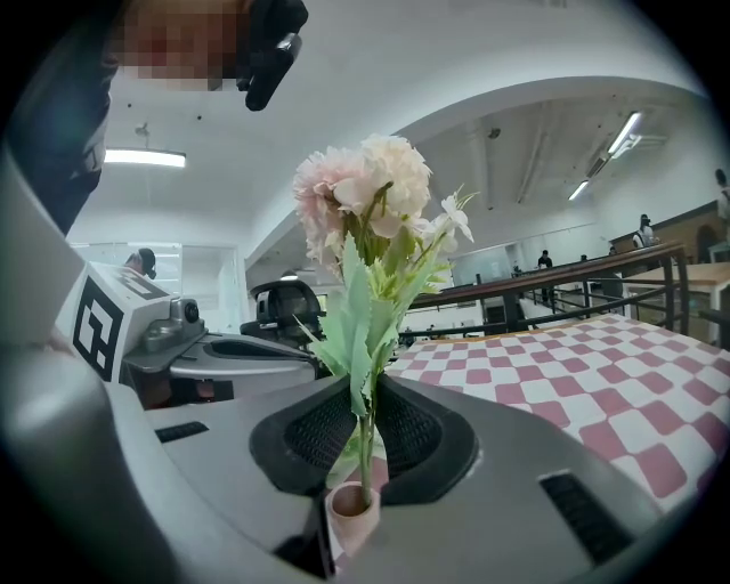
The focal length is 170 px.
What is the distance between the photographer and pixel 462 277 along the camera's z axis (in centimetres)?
706.7

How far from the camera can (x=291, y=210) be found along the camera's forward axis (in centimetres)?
204.2

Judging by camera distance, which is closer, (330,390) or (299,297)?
(330,390)

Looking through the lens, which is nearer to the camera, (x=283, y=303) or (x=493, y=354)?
(x=493, y=354)

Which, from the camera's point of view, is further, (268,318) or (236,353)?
(268,318)

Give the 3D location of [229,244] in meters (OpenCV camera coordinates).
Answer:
(-2.739, -0.946, 2.926)

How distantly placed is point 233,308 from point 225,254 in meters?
1.16

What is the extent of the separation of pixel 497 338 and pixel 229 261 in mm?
4290

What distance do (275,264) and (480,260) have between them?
27.755 feet

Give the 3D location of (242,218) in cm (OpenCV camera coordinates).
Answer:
(-266.9, -159.0, 314.6)

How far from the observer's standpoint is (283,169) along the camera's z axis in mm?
2292

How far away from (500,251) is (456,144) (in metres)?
5.47

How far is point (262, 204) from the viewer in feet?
9.01

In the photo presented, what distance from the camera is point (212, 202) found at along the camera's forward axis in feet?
8.79

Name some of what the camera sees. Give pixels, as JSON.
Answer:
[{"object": "vase", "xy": [353, 519]}]

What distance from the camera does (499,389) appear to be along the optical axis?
33.2 centimetres

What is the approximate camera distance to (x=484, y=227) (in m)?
5.55

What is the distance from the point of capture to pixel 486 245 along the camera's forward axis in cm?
579.5
